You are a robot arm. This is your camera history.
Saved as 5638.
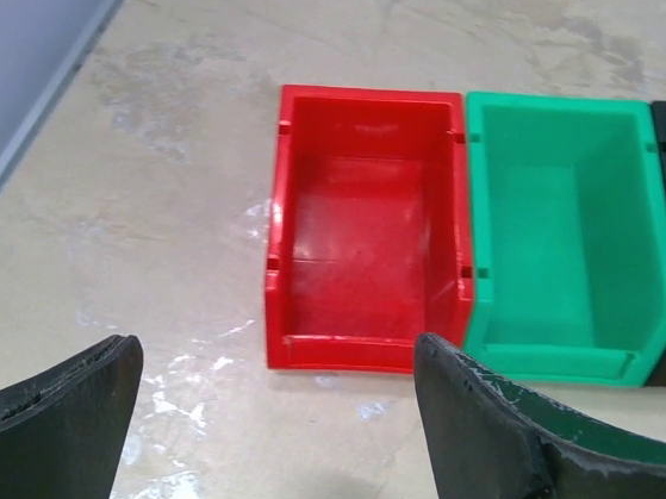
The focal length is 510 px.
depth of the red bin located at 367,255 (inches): 15.1
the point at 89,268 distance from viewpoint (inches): 14.5
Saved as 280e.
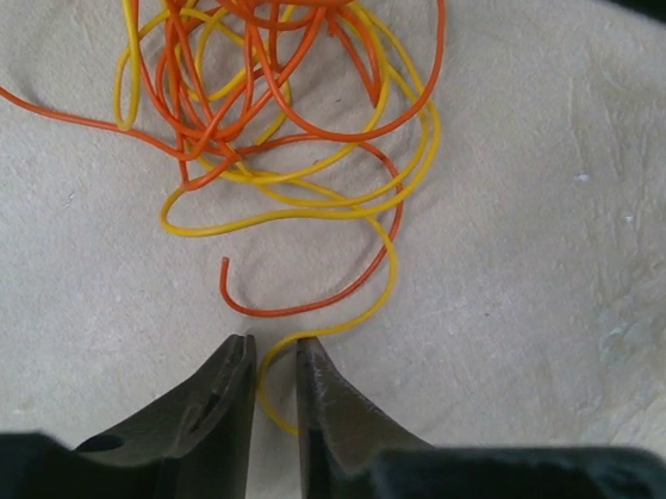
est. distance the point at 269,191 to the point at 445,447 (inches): 3.8
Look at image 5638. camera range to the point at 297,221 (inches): 15.3
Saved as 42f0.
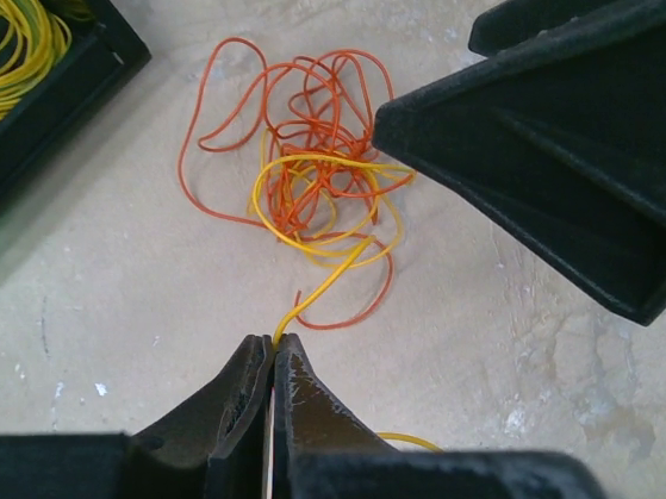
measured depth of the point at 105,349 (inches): 10.3
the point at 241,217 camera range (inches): 11.0
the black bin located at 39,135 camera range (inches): 9.5
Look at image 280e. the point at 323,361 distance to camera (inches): 4.5
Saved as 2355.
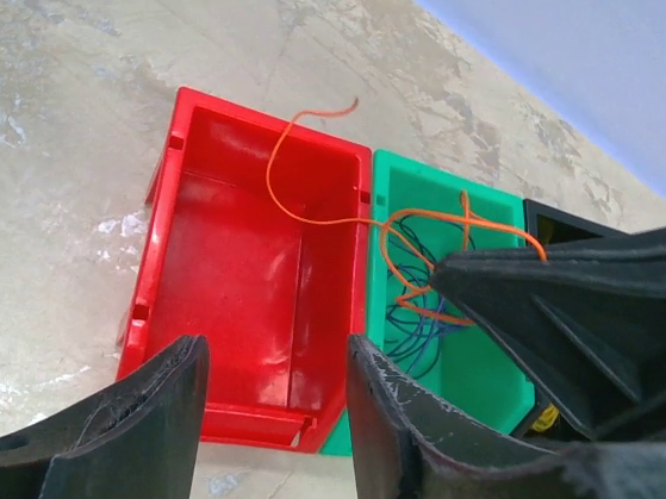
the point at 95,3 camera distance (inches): 13.6
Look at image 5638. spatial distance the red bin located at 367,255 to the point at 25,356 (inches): 10.1
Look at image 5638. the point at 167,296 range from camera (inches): 14.4
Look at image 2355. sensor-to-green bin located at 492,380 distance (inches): 13.4
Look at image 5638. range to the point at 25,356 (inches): 13.6
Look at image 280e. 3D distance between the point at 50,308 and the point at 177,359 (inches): 1.5
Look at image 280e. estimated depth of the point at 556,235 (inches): 6.3
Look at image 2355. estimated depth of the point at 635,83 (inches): 20.1
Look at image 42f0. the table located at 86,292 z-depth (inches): 10.4
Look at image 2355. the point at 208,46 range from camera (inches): 14.9
